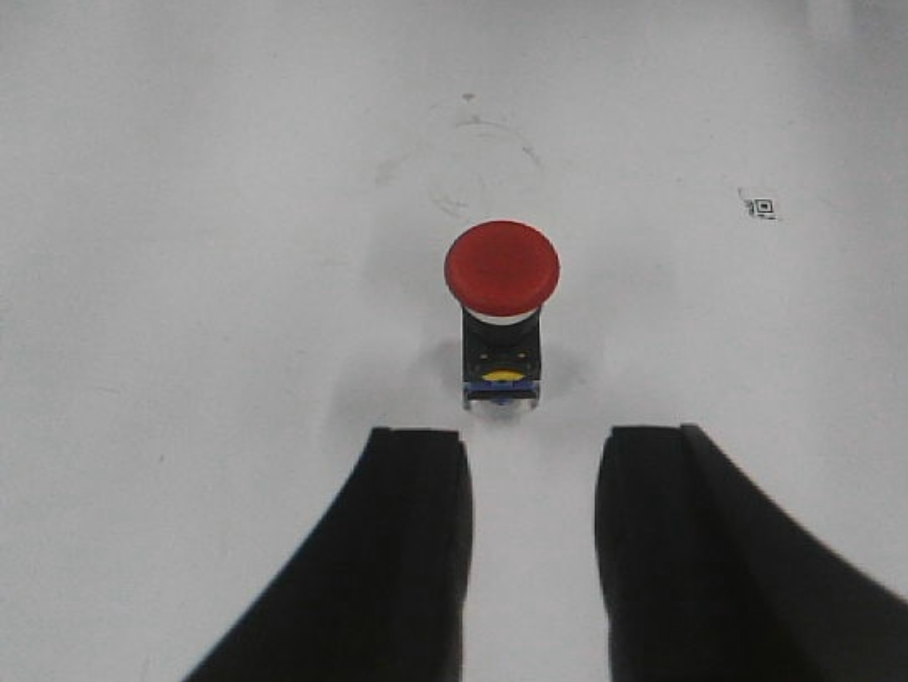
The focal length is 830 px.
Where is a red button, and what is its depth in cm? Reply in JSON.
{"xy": [500, 268], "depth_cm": 27.2}
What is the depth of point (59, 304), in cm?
33.8
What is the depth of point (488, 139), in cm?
40.6
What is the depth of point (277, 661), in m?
0.068
